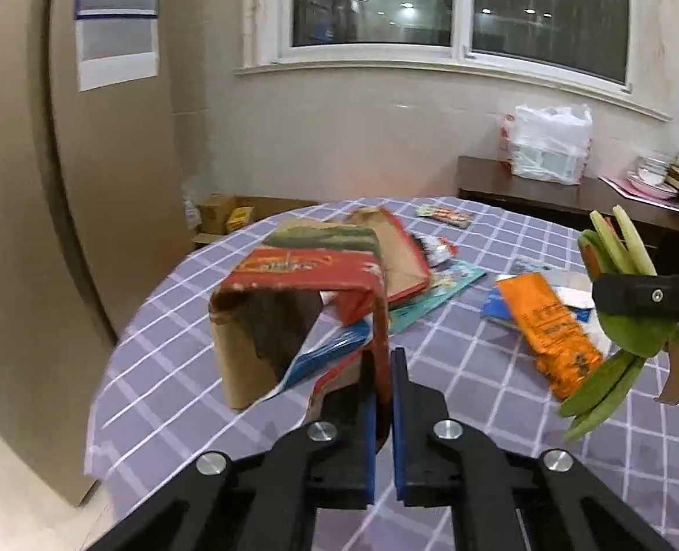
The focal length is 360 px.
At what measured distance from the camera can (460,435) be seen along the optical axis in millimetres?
70

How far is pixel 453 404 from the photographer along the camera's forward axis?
0.204m

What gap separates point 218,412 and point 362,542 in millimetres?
117

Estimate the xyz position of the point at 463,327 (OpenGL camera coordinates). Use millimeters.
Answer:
(98, -42, -269)

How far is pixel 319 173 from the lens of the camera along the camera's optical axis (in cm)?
130.2

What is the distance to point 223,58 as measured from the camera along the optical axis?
1.159m

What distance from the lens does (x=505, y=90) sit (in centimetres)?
95.3

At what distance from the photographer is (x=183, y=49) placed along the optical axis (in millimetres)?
1174

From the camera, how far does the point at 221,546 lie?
0.052m

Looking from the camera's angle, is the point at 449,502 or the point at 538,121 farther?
the point at 538,121

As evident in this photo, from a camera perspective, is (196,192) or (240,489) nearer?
(240,489)

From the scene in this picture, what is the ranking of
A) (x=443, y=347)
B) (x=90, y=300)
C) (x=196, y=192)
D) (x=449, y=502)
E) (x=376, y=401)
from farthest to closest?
1. (x=196, y=192)
2. (x=90, y=300)
3. (x=443, y=347)
4. (x=376, y=401)
5. (x=449, y=502)

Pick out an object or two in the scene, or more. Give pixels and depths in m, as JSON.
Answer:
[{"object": "flat carton", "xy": [392, 249], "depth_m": 0.274}]

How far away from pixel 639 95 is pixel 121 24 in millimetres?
1627

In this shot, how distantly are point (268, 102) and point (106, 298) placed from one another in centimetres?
89.0

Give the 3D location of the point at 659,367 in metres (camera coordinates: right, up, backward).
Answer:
(0.261, -0.080, -0.198)

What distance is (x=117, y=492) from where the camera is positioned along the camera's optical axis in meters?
0.146

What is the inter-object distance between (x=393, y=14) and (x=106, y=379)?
139.0 centimetres
